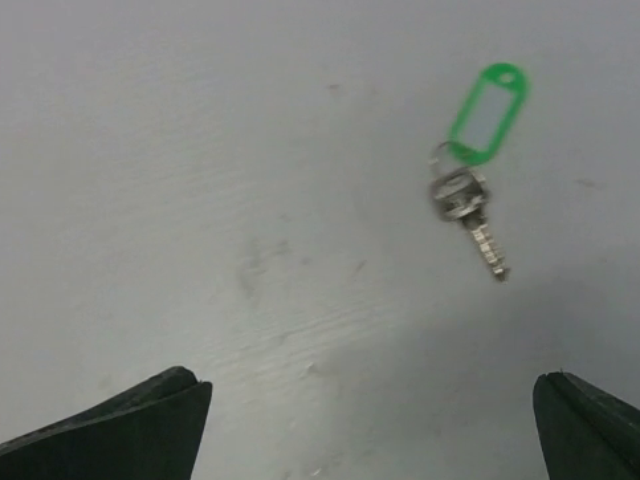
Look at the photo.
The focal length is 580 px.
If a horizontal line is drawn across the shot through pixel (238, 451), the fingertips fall above it.
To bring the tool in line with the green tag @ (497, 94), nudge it right.
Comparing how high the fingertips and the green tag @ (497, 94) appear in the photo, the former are lower.
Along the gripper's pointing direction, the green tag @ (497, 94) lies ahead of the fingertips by 16 cm.
